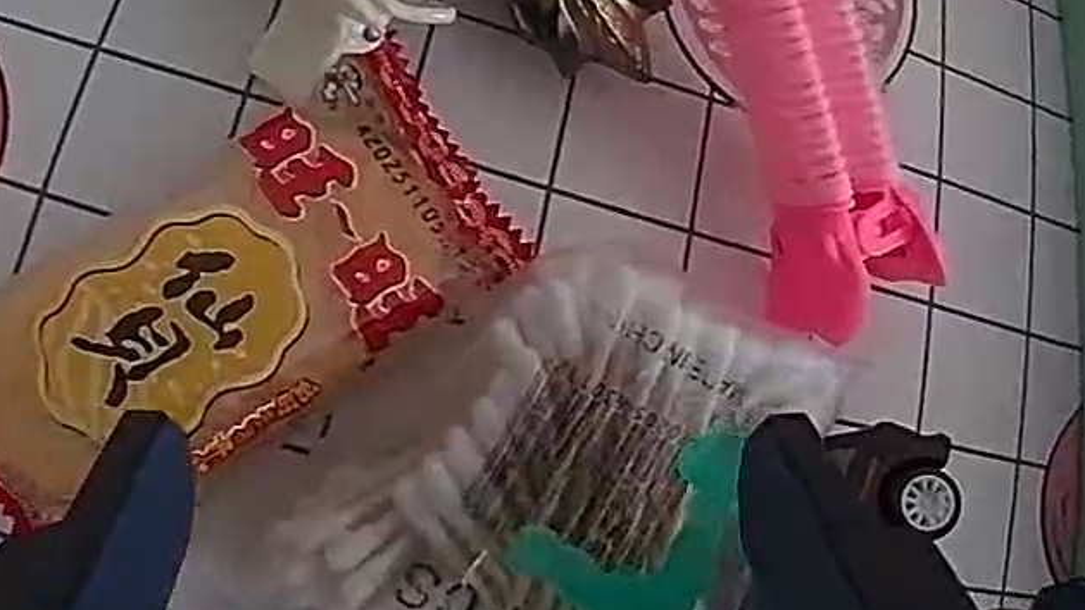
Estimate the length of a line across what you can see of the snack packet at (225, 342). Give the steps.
Physical span ≈ 3.7 cm
Endpoints: (151, 211), (274, 428)
Span in the image = √((274 - 151)² + (428 - 211)²) = 249 px
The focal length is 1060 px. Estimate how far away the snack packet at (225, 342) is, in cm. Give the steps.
Distance = focal length · physical span / span in the image = 1060 · 3.7 / 249 = 15.8 cm
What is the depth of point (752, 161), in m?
0.209
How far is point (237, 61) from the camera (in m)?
0.192
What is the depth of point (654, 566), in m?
0.139
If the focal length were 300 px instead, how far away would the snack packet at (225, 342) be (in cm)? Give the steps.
Distance = focal length · physical span / span in the image = 300 · 3.7 / 249 = 4.5 cm
